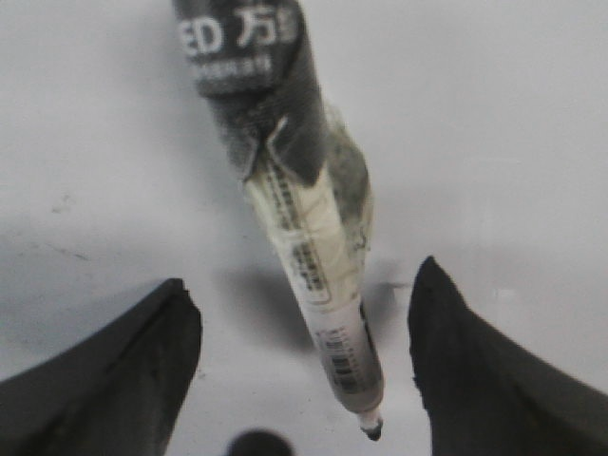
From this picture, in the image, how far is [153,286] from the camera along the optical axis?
128mm

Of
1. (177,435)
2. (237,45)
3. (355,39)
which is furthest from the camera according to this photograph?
(177,435)

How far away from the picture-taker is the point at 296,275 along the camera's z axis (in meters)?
0.101

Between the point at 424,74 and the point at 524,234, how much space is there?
5.4 cm

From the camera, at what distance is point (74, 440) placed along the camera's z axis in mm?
67

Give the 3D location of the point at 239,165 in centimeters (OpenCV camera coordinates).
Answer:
(-1.2, -0.8, 8.7)

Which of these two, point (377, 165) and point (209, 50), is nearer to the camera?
point (209, 50)

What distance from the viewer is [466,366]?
3.48 inches

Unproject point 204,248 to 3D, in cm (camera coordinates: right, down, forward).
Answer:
(-2.6, 1.1, 12.3)

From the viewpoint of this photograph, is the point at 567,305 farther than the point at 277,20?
Yes

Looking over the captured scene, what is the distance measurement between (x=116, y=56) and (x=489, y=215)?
0.318 ft

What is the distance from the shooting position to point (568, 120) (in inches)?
4.35

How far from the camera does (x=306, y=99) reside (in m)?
0.081

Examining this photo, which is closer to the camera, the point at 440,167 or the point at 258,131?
the point at 258,131

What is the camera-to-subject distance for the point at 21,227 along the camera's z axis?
4.60 inches

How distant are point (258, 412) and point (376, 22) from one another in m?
0.126

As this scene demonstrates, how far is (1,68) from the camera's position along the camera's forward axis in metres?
0.098

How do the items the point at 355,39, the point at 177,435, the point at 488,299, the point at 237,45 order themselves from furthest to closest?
the point at 177,435 → the point at 488,299 → the point at 355,39 → the point at 237,45

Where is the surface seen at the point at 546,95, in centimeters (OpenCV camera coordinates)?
(5.5, -2.5, 10.7)

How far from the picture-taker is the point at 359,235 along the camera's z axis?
4.23 inches

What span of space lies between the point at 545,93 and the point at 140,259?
0.353ft

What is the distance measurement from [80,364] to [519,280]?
11.3 centimetres

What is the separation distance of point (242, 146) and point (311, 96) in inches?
0.60
